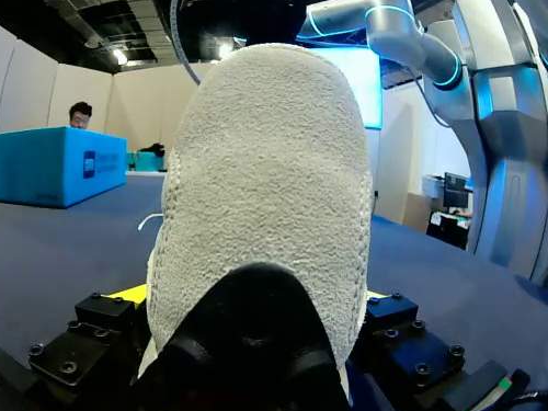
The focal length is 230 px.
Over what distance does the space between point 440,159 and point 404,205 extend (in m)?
0.800

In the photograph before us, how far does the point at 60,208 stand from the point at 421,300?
0.503 m

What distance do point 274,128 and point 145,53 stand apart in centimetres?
545.8

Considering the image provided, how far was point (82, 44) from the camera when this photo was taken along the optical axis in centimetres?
247.0

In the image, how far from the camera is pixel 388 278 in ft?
0.665

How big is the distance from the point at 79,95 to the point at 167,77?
1.071 metres

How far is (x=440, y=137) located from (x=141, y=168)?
334.0 centimetres

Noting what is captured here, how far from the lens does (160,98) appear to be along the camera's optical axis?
2093 millimetres

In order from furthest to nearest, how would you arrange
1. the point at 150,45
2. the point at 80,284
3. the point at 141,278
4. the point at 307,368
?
the point at 150,45, the point at 141,278, the point at 80,284, the point at 307,368

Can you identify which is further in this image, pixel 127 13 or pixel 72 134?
pixel 127 13

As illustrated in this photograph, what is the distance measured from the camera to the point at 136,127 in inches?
83.56

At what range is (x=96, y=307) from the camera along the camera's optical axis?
0.055 metres

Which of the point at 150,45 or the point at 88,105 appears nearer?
the point at 88,105

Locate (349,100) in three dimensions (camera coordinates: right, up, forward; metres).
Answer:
(0.024, 0.032, 0.063)

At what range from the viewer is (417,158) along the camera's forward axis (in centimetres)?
269.5

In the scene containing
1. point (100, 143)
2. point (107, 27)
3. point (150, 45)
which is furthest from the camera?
point (150, 45)

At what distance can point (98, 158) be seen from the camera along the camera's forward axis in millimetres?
392

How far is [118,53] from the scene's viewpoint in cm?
318.2

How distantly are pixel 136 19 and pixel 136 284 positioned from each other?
4.650 meters

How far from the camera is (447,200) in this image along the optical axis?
6.066 feet

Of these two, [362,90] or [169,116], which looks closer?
[362,90]

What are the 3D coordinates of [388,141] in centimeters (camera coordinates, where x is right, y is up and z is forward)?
(146.3, 77.5, 259.8)

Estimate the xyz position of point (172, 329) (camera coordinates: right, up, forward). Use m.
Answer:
(-0.025, -0.033, 0.050)
